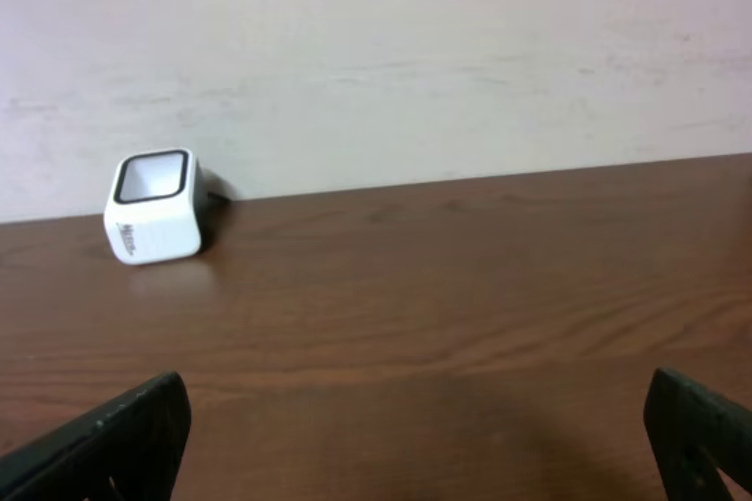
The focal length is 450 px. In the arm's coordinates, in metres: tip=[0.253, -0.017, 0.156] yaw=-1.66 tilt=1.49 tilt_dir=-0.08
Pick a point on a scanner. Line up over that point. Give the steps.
Scanner: pixel (154, 208)
Where the gripper would land: below the picture
Error right in the picture ≈ -0.266 m
Error up in the picture ≈ 0.342 m
Picture right, in the arm's axes = (cos(yaw), sin(yaw)) = (cos(-1.66), sin(-1.66)) = (-0.089, -0.996)
Picture up, in the arm's axes = (-sin(yaw), cos(yaw)) = (0.996, -0.089)
Move = error right · picture right + error up · picture up = -0.266 · (-0.089, -0.996) + 0.342 · (0.996, -0.089) = (0.364, 0.234) m
Goal = tip + move = (0.253, -0.017) + (0.364, 0.234) = (0.617, 0.217) m
Length of the move = √(0.364² + 0.234²) = 0.433 m
Lined up before moving (within 0.02 m)? 0.433 ≥ 0.02, so no
